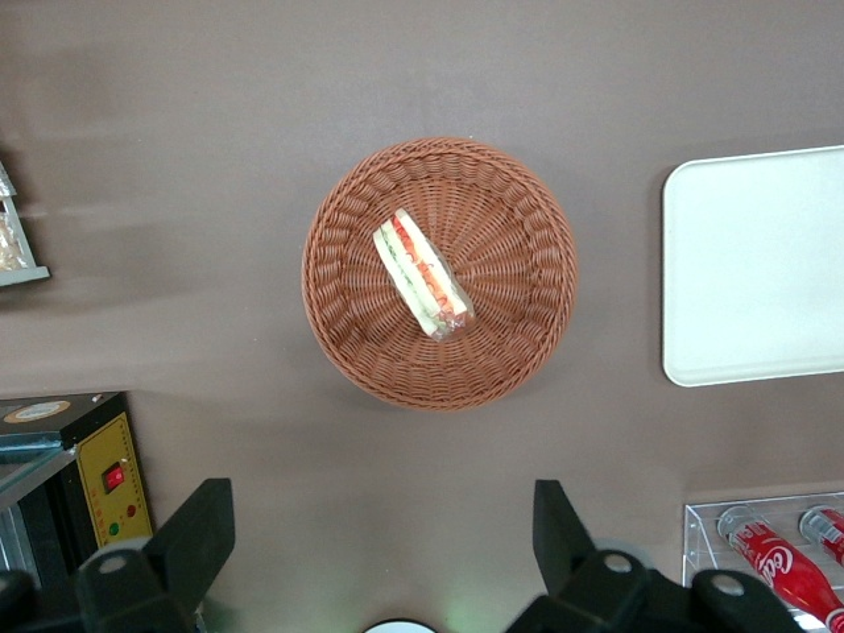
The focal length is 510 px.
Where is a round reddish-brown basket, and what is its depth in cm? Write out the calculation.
Position in the image: (493, 220)
Endpoints: (303, 273), (576, 273)
Size in pixels = 576 - 303 = 273 px
Physical size: about 28.9 cm
Depth = focal length * physical size / size in pixels = 510 * 28.9 / 273 = 54.0 cm
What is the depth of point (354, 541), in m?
0.675
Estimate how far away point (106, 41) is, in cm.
54.0
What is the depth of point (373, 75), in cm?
54.9
